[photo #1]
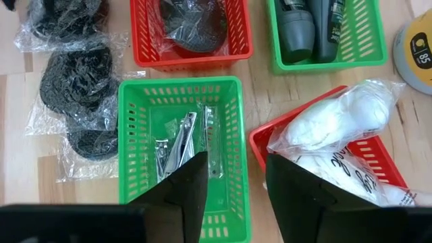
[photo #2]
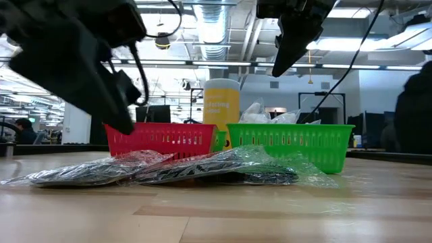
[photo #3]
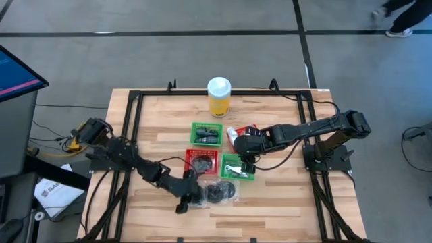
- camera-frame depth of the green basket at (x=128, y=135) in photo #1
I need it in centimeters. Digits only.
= 20.3
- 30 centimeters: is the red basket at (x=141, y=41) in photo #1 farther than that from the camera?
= no
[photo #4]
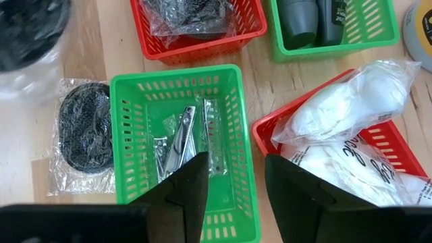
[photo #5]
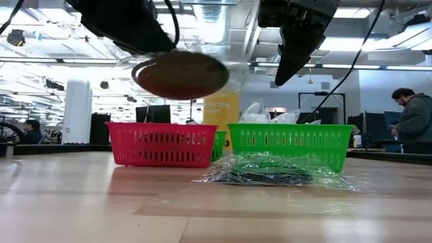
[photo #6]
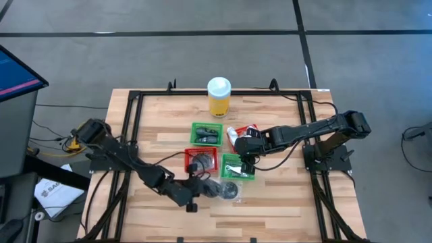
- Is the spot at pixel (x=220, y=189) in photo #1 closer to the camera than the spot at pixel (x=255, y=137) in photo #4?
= no
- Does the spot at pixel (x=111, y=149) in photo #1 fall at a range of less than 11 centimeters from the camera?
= no
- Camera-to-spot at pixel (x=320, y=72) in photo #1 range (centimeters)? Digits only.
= 26.4
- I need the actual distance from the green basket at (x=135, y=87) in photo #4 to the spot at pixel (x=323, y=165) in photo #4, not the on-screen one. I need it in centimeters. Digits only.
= 17.1
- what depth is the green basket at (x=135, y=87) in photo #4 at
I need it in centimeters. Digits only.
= 20.2
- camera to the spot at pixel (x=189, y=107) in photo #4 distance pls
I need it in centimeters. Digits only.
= 22.7
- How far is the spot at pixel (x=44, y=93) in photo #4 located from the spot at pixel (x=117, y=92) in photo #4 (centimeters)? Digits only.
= 11.7
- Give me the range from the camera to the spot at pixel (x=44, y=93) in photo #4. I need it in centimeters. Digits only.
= 23.9
